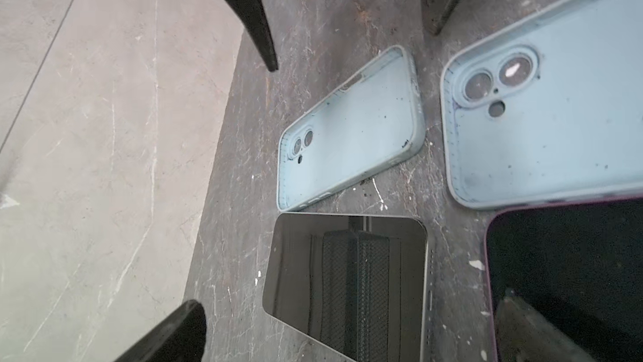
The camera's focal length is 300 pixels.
Should the jaws be shifted right to match up with the phone case at pixel [361, 131]? Yes or no? yes
What's the distance to the phone case at pixel [361, 131] from the camera position? Roughly is fine. Measured from the camera, the phone case at pixel [361, 131] is 9 inches away.
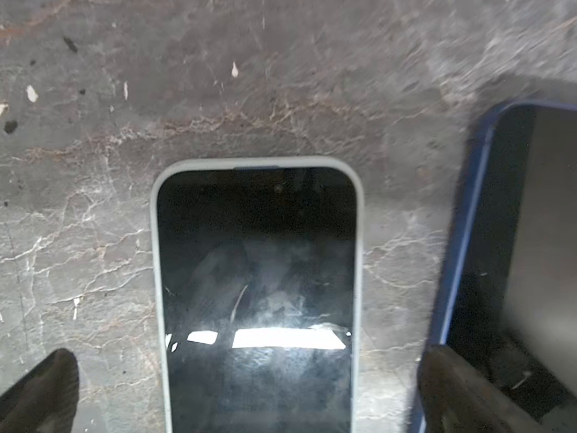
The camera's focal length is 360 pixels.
What's the distance to the phone at pixel [256, 223] from the camera position? Roughly is fine. Measured from the camera, the phone at pixel [256, 223] is 5 inches away.
